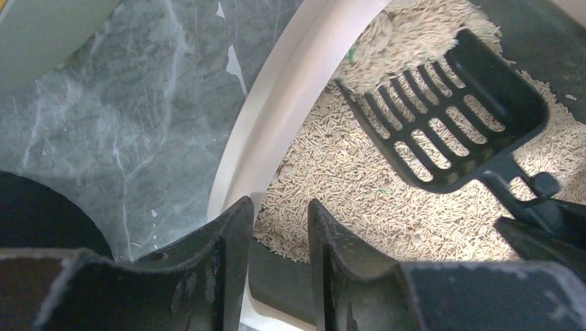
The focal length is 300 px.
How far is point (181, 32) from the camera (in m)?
0.213
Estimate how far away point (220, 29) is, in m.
0.215
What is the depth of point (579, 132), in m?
0.264
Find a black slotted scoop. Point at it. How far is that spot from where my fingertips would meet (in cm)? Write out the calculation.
Where the fingertips would meet: at (279, 202), depth ≈ 14.9 cm
Black slotted scoop: at (395, 121), depth ≈ 22.0 cm
Ahead = object depth − fingertip depth = 22.0 − 14.9 = 7.1 cm
Right of the fingertips ≈ 8.2 cm
Down from the fingertips ≈ -5.2 cm
Distance = √(ahead² + right² + down²) = √(7.1² + 8.2² + (-5.2)²) = 12.0 cm
